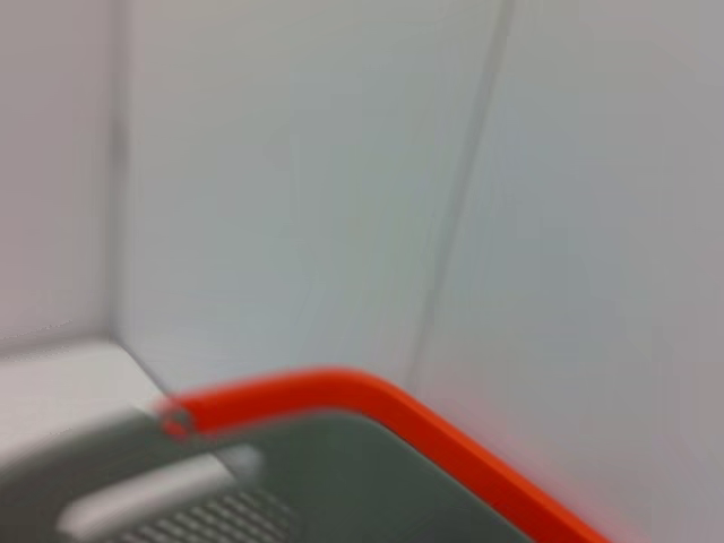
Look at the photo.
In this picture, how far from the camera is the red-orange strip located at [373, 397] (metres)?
0.406 metres

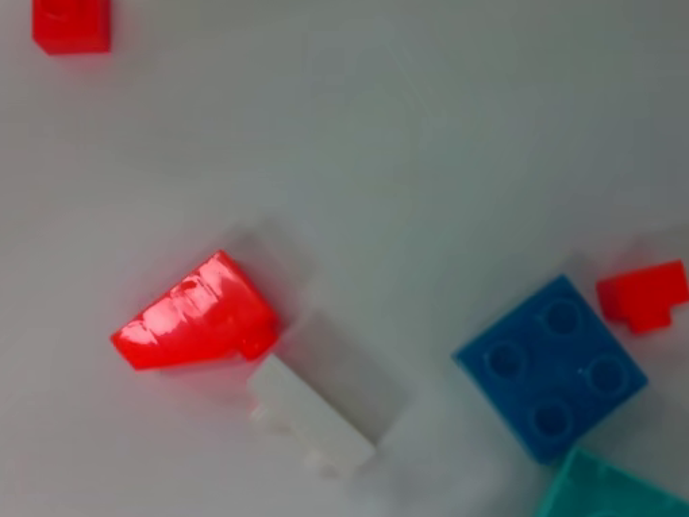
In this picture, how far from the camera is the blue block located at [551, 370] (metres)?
0.182 metres

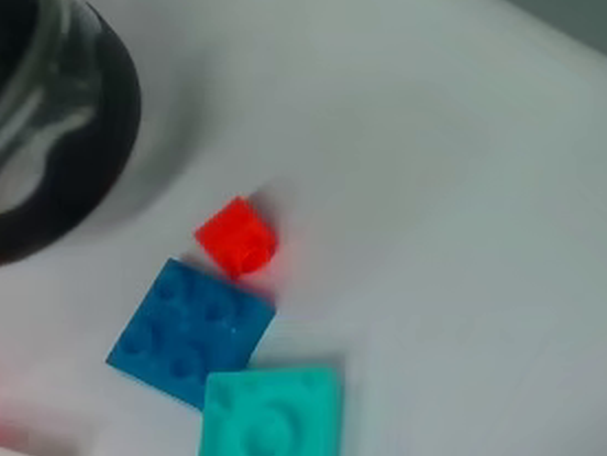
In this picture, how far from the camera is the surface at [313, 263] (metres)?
0.346 metres

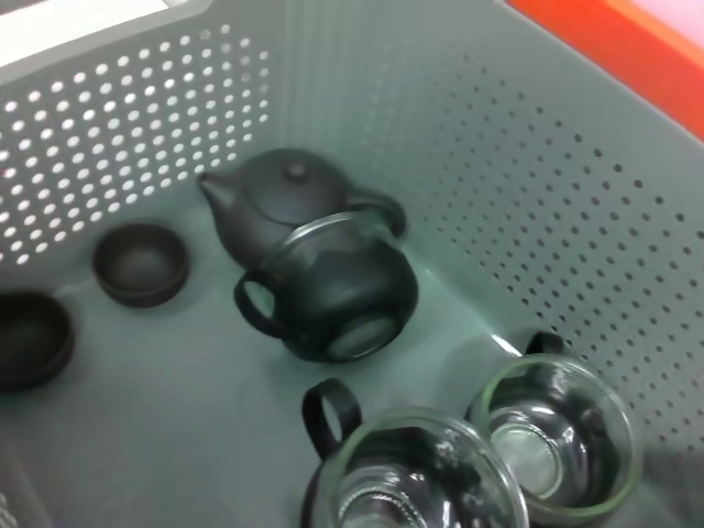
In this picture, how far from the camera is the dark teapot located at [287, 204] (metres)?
0.334 metres

